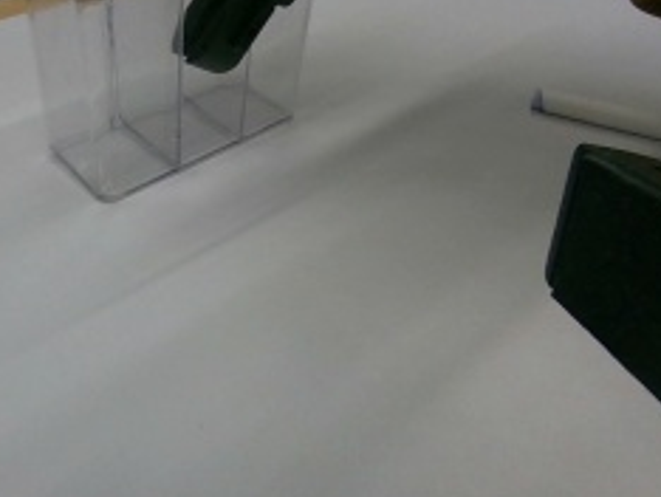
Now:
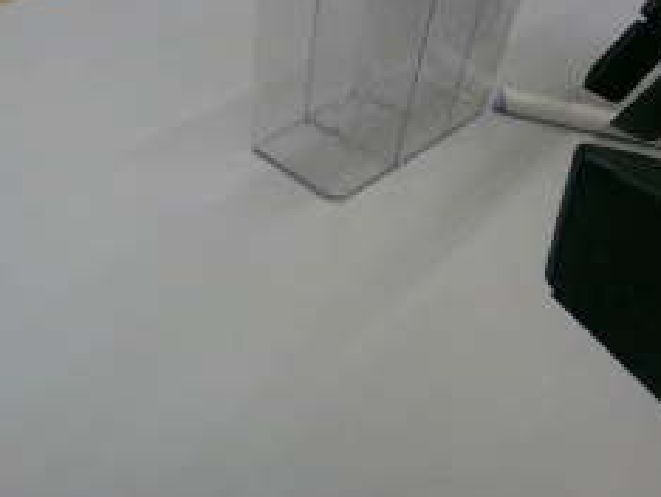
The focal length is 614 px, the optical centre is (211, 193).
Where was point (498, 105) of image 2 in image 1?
[535, 106]
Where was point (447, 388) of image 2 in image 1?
[473, 347]
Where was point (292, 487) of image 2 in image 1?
[327, 419]
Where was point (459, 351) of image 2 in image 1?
[486, 317]
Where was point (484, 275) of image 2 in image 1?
[513, 254]
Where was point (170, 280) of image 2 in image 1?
[222, 246]
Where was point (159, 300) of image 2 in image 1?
[211, 261]
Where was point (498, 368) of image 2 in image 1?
[522, 333]
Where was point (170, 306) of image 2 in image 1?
[221, 267]
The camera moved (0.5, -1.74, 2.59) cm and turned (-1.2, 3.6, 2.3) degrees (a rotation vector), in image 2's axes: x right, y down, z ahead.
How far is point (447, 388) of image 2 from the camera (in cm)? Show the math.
Match in image 1: (473, 347)
Lens distortion: small
With the camera's turn undone = (473, 347) rotated by (1.2, -3.6, -2.3) degrees = (433, 320)
Shift in y = 320 − 388 = -68 px
Pixels from centre = 320 − 193 = 127 px
Depth = (focal length × move down − pixels from centre × move ahead) ÷ shift = (614 × (-1.74) − 127 × 2.59) ÷ (-68) = (-1068.36 − 328.93) ÷ (-68) = -1397.29 ÷ (-68) = 20.5 cm
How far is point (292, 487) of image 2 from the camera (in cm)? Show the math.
Match in image 1: (327, 419)
Lens distortion: small
With the camera's turn undone = (327, 419) rotated by (1.2, -3.6, -2.3) degrees = (295, 398)
Shift in y = 398 − 487 = -89 px
Pixels from centre = 398 − 193 = 205 px
Depth = (focal length × move down − pixels from centre × move ahead) ÷ shift = (614 × (-1.74) − 205 × 2.59) ÷ (-89) = (-1068.36 − 530.95) ÷ (-89) = -1599.31 ÷ (-89) = 18.0 cm
